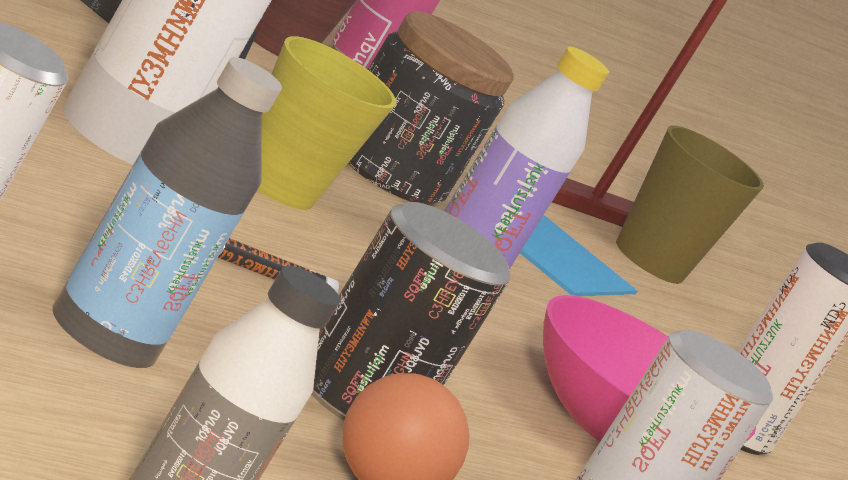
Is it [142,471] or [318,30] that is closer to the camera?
[142,471]

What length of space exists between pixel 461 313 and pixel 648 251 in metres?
0.57

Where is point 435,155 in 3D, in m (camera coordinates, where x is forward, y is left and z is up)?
(2.069, -0.007, 0.055)

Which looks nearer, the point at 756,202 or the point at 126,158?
the point at 126,158

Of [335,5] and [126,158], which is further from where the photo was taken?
[335,5]

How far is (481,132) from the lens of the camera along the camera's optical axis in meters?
2.08

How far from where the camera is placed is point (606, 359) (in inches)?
77.03

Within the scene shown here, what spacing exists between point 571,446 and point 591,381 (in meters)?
0.04

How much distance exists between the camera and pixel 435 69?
2.05 metres

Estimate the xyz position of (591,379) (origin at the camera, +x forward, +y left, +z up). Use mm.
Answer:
(1840, -97, -81)

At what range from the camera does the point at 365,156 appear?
2.07 meters

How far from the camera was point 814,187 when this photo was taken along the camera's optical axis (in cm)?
271.6

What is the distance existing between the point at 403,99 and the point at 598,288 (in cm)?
19.5

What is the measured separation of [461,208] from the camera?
6.486ft

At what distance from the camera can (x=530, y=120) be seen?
1952 millimetres

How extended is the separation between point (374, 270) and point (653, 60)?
1.16m

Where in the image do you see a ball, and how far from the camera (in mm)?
[405, 430], 1600 mm

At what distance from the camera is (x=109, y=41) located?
1.86 m
